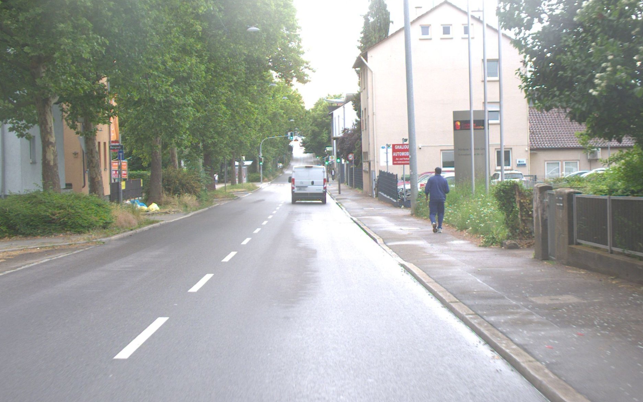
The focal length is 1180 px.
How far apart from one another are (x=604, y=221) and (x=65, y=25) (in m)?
17.6

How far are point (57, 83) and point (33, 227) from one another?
3.60 metres

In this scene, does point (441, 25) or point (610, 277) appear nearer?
point (610, 277)

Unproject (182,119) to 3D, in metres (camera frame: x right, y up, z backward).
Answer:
(-5.65, 3.29, -47.74)

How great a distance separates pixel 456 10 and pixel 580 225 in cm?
6026

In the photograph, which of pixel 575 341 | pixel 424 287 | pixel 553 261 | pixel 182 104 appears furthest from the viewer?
pixel 182 104

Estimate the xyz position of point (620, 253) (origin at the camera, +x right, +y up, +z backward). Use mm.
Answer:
(4187, -735, -16471)

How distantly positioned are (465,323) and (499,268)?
6.56m

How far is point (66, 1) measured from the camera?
27.8 m

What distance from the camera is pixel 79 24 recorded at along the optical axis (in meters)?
26.8

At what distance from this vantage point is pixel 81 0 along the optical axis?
26559 mm

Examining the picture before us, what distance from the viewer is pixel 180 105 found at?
156 feet

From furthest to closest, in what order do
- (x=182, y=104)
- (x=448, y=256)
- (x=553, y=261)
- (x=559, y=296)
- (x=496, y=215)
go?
(x=182, y=104) > (x=496, y=215) > (x=448, y=256) > (x=553, y=261) > (x=559, y=296)

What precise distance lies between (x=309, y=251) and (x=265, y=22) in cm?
2748

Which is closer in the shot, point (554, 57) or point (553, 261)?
point (554, 57)

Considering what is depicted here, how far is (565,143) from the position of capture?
7934cm

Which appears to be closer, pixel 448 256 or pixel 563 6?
pixel 563 6

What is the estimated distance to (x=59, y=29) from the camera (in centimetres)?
2849

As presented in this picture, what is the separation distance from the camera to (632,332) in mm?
10823

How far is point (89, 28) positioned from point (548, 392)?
69.9 feet

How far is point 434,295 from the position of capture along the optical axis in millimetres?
15473

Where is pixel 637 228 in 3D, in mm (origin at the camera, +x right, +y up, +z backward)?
(4199, -365, -15641)

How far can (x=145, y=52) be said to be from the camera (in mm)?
34990
